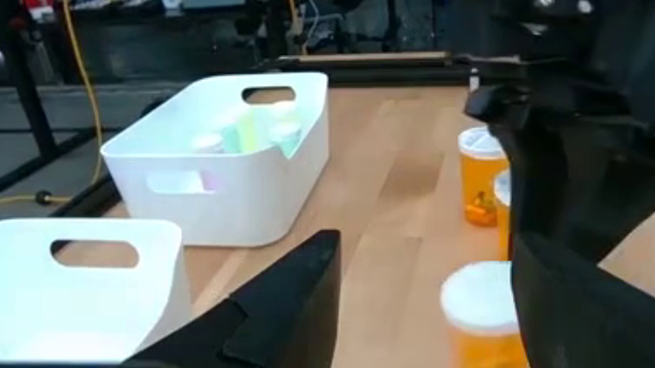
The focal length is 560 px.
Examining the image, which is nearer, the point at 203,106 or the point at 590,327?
the point at 590,327

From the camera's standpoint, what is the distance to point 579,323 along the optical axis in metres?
0.075

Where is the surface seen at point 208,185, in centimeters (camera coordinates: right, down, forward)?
(-8.5, 0.1, 41.7)

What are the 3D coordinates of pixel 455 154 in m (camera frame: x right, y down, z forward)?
(0.129, -0.030, 0.550)

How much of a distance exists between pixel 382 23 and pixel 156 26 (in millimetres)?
1290

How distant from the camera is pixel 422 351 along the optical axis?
0.323m

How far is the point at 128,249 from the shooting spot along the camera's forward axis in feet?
1.230

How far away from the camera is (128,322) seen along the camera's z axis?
0.358 m

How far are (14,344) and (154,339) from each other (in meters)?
0.138

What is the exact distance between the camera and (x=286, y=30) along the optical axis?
2146 mm

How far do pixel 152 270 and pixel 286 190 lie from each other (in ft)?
0.435

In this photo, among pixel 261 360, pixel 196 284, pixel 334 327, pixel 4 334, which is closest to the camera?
pixel 261 360

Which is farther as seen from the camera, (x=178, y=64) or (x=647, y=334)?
(x=178, y=64)

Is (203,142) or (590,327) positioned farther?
(203,142)

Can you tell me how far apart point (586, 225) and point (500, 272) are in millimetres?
51

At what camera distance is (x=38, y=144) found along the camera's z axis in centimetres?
285.4

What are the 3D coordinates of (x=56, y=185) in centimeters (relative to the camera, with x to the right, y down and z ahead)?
(-118.8, 0.4, 258.1)

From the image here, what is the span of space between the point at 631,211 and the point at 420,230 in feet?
0.695

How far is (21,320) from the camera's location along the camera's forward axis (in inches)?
14.30

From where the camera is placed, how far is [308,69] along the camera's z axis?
0.838 meters

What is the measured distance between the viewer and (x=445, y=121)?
634mm

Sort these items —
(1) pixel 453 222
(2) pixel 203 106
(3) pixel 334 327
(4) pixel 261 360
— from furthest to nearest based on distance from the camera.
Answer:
(2) pixel 203 106 > (1) pixel 453 222 > (3) pixel 334 327 > (4) pixel 261 360
